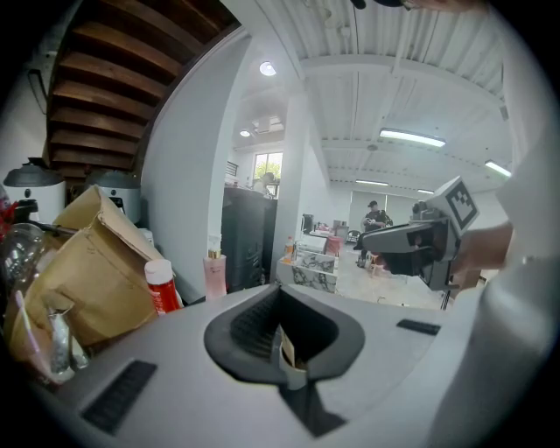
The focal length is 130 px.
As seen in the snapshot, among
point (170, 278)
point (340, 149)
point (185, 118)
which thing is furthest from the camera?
point (340, 149)

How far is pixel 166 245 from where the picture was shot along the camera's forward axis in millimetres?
902

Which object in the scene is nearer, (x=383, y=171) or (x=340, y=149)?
(x=340, y=149)

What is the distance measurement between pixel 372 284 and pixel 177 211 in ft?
10.745

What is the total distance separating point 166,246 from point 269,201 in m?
1.109

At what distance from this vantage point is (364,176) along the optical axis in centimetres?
416.6

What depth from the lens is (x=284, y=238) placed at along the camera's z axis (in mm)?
1408

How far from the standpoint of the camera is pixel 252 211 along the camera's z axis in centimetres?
106.8

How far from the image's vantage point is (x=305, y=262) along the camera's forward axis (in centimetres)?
134.8

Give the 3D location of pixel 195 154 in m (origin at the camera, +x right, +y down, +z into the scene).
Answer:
(-0.518, -0.417, 0.684)

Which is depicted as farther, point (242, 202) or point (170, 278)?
point (242, 202)

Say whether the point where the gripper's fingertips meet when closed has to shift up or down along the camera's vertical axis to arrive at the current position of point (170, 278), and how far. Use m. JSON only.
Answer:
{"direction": "down", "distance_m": 0.071}

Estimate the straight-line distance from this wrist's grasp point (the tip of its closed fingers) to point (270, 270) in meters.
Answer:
1.475

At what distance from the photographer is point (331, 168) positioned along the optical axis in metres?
4.447

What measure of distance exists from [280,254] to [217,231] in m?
0.869

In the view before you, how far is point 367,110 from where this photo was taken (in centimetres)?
152.6

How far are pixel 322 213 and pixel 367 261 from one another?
8.059 feet

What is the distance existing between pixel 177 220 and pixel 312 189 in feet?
14.502

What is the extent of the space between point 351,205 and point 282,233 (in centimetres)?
457.6

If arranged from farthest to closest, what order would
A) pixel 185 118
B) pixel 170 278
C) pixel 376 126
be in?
pixel 376 126 > pixel 185 118 > pixel 170 278

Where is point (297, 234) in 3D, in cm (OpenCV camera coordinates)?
(18.9, 13.2, 138.5)

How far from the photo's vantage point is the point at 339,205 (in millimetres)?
4996

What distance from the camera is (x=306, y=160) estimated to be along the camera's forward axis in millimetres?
1385

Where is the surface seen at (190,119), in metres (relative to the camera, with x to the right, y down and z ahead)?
(-0.671, -0.773, 0.731)

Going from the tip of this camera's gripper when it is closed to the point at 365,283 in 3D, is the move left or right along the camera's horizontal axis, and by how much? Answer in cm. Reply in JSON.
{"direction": "right", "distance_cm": 176.7}

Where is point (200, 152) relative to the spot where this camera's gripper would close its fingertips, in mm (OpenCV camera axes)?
(-473, -463, 552)

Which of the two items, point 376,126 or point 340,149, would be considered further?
point 340,149
